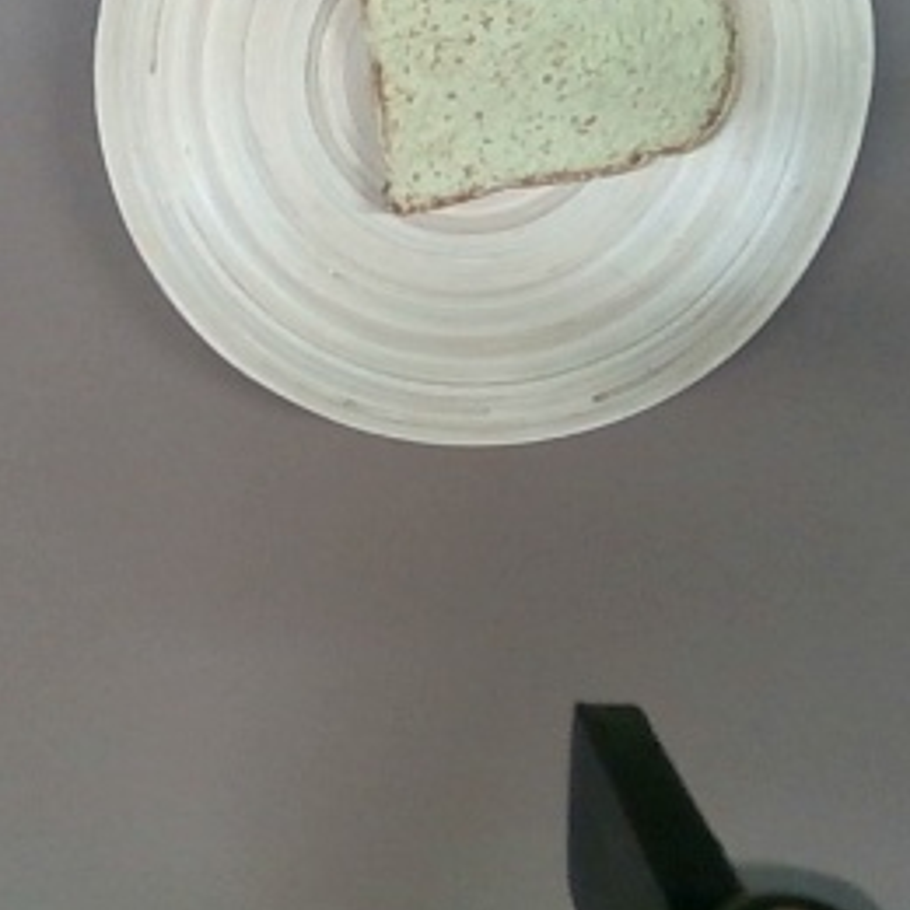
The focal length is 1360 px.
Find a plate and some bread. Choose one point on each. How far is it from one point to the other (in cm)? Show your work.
Plate: at (519, 316), depth ≈ 57.1 cm
Bread: at (551, 43), depth ≈ 53.8 cm
Gap in the image plane ≈ 11.0 cm
Depth gap = 57.1 − 53.8 = 3.3 cm
Distance = √(gap in the image plane² + depth gap²) = √(11.0² + 3.3²) = 11.5 cm
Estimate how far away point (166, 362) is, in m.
0.62
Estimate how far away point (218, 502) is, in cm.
62.8
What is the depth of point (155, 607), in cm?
64.0
